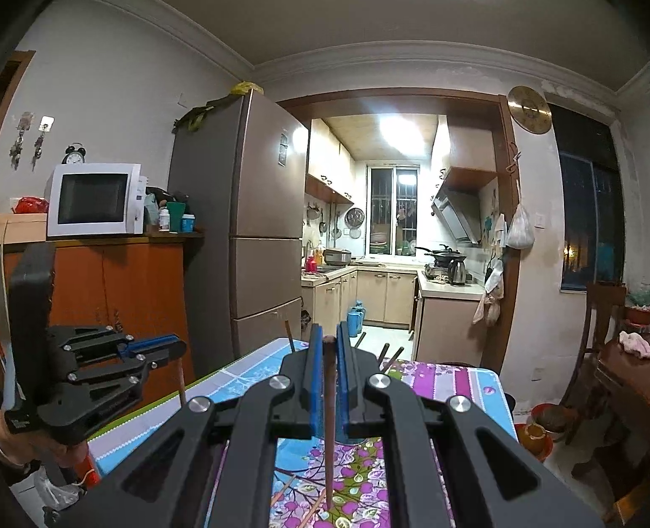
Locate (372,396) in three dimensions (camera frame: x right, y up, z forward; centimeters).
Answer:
(1.5, -4.2, 7.4)

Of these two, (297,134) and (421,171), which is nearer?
(297,134)

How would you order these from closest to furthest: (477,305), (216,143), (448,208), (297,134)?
1. (216,143)
2. (297,134)
3. (477,305)
4. (448,208)

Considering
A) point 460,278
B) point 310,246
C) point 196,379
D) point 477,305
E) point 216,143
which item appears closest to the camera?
point 216,143

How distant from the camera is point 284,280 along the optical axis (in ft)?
4.52

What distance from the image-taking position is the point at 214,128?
106.9cm

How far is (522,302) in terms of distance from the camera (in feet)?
3.95

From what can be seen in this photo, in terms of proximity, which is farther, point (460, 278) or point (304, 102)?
point (460, 278)

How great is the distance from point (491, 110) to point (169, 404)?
2.21 meters

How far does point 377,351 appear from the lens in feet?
8.31

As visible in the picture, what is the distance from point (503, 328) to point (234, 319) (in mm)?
1531

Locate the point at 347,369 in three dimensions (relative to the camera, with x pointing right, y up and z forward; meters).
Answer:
(0.008, -0.038, 0.087)

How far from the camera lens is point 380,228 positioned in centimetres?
369.7

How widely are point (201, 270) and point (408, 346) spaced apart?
2.29 meters

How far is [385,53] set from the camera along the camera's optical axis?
132.8 cm

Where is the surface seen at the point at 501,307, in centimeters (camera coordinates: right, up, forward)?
(109.2, -26.4, 131.1)

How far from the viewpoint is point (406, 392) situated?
2.79 inches

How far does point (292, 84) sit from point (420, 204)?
2528 mm

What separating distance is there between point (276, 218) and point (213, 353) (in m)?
0.74

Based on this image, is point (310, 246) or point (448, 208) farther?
point (310, 246)

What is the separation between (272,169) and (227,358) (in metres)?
0.93

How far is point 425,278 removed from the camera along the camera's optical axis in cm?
227.4

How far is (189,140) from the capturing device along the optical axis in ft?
3.80
